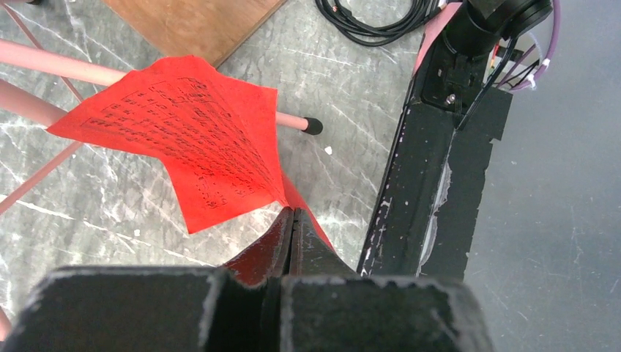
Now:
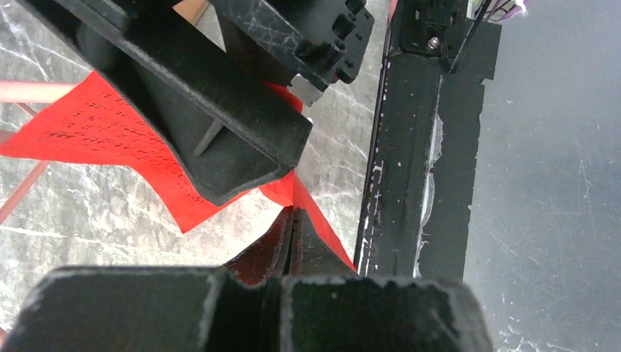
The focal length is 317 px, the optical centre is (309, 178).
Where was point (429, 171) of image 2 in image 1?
[433, 214]
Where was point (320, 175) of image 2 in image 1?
[331, 201]
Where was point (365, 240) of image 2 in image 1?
[364, 270]
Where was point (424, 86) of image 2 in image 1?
[438, 136]
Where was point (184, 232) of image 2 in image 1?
[191, 233]
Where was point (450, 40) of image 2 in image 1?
[466, 99]
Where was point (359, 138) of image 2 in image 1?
[373, 173]
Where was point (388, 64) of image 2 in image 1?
[408, 111]
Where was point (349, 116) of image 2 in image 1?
[366, 151]
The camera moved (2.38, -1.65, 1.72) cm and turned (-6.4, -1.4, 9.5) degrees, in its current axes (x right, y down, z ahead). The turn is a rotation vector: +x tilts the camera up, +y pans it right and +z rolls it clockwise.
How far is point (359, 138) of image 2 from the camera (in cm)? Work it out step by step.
In image 1: (373, 173)
Lens distortion: small
With the camera's turn undone = (373, 173) rotated by (6.4, 1.4, -9.5) degrees = (377, 126)
Shift in x = 377 − 359 = 18 px
Pixels from centre = 377 − 309 = 68 px
Depth = (focal length × move right − pixels from centre × move ahead) ÷ shift = (317 × 2.38 − 68 × 1.72) ÷ 18 = (754.46 − 116.96) ÷ 18 = 637.5 ÷ 18 = 35.4 cm
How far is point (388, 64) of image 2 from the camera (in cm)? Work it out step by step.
In image 1: (408, 111)
Lens distortion: small
With the camera's turn undone = (408, 111) rotated by (6.4, 1.4, -9.5) degrees = (404, 55)
Shift in x = 404 − 388 = 16 px
Pixels from centre = 404 − 309 = 95 px
Depth = (focal length × move right − pixels from centre × move ahead) ÷ shift = (317 × 2.38 − 95 × 1.72) ÷ 16 = (754.46 − 163.4) ÷ 16 = 591.06 ÷ 16 = 36.9 cm
